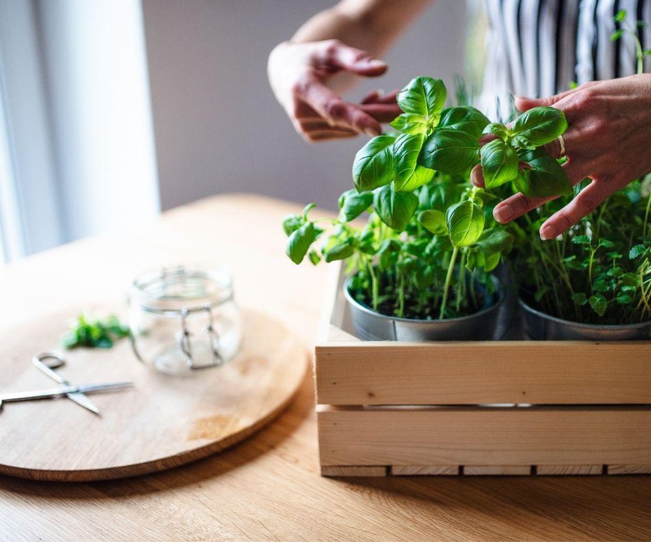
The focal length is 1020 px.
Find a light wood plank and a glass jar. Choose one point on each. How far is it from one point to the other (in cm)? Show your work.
Light wood plank: at (569, 469), depth ≈ 82.6 cm
Glass jar: at (184, 318), depth ≈ 94.1 cm
Offset across the image ≈ 34.7 cm
Depth offset = 94.1 - 82.6 = 11.5 cm
Total distance = √(offset across the image² + depth offset²) = √(34.7² + 11.5²) = 36.6 cm
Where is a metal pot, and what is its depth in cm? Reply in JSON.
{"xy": [426, 328], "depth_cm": 80.4}
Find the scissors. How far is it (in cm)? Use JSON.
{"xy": [48, 369], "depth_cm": 96.0}
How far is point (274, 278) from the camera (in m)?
1.199
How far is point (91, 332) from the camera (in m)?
1.016
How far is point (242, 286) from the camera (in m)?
1.180
